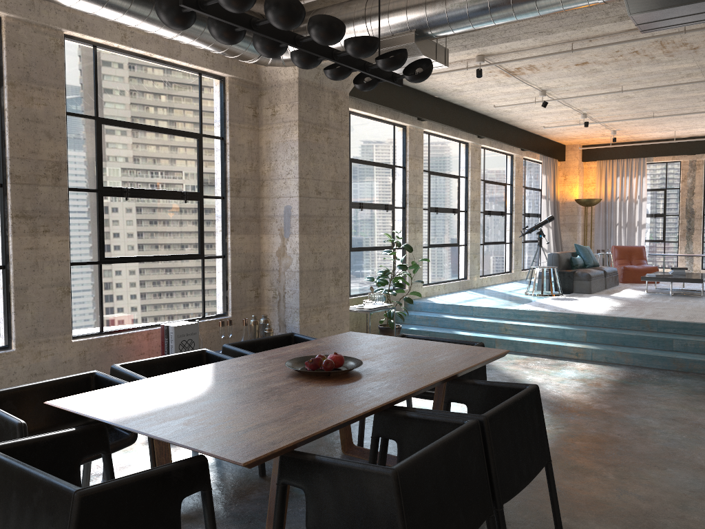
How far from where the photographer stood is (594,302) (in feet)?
30.2

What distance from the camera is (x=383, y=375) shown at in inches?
131

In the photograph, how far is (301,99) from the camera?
6484mm

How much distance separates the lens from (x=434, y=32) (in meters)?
5.10

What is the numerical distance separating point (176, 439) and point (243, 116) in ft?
16.0

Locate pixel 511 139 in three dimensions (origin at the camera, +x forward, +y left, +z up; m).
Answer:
(12.29, -3.21, 2.52)

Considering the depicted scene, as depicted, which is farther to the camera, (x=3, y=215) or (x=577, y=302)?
(x=577, y=302)

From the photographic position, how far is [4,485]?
2.13m

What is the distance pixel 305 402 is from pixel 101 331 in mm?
3262

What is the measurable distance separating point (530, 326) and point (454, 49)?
3756 millimetres

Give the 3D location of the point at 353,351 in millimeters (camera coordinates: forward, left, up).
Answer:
(3964, -7, -565)

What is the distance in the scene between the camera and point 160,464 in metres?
3.04

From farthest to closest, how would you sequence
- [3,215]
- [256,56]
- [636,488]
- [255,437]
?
[256,56] → [3,215] → [636,488] → [255,437]

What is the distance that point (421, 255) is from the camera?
32.3 feet

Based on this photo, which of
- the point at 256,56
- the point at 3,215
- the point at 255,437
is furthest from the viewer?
the point at 256,56

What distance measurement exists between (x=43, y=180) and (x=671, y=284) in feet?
30.2

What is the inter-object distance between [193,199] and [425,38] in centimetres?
273

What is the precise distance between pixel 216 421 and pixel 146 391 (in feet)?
2.14

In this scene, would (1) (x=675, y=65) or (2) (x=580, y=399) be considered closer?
(2) (x=580, y=399)

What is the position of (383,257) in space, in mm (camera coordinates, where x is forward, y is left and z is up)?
(9066, -455, 97)

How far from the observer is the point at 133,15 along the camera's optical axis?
4.76 m

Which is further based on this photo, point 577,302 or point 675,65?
point 577,302

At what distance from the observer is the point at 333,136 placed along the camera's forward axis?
6950 millimetres
